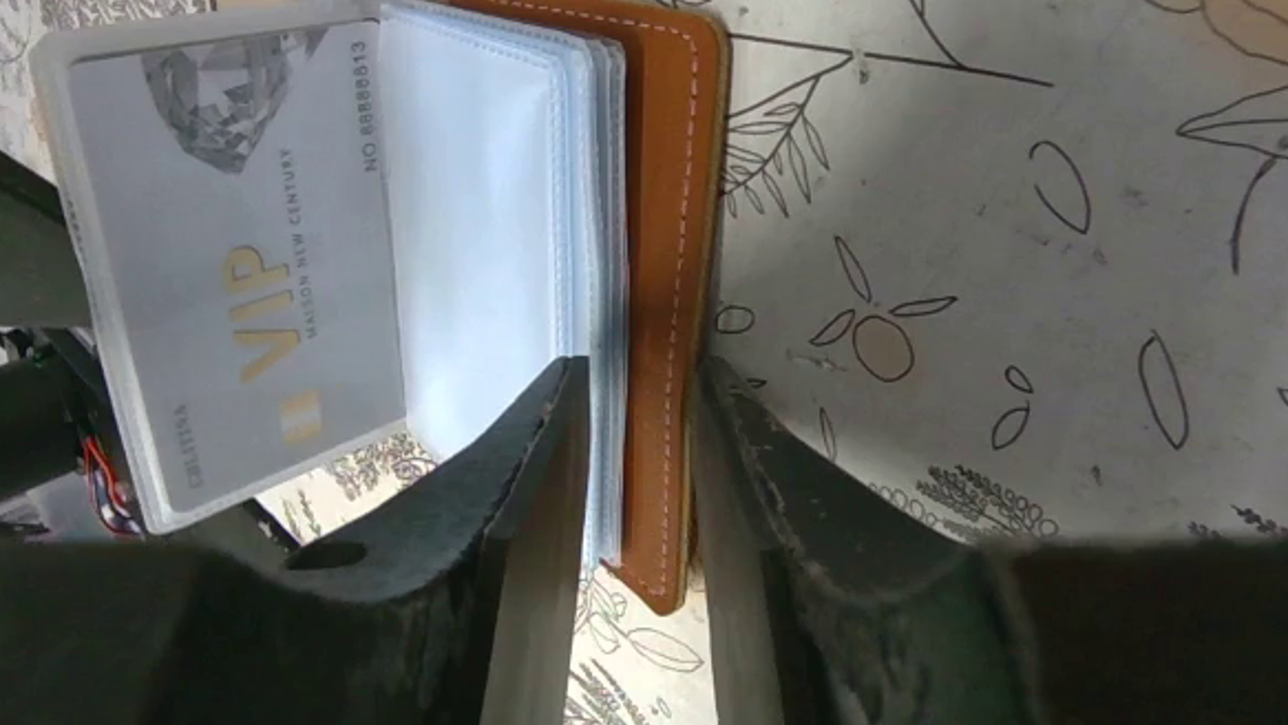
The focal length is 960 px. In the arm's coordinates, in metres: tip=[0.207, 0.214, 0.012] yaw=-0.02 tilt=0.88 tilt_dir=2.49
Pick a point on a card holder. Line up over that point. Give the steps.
Card holder: pixel (672, 160)
Going straight down, the gripper lands at: (647, 372)
Gap right in the image ≈ 0.002 m
Gap up in the image ≈ 0.034 m
Image right, in the arm's axes = (cos(yaw), sin(yaw)) = (cos(-0.02), sin(-0.02)) = (1.000, -0.020)
Image up, in the arm's axes = (-sin(yaw), cos(yaw)) = (0.020, 1.000)
Move = gap right * image right + gap up * image up = 0.002 * (1.000, -0.020) + 0.034 * (0.020, 1.000) = (0.003, 0.034) m
Goal = tip + move = (0.207, 0.214) + (0.003, 0.034) = (0.210, 0.248) m
Length of the move = sqrt(0.003^2 + 0.034^2) = 0.034 m
Lined up already (within 0.02 m)? 0.034 >= 0.02, so no
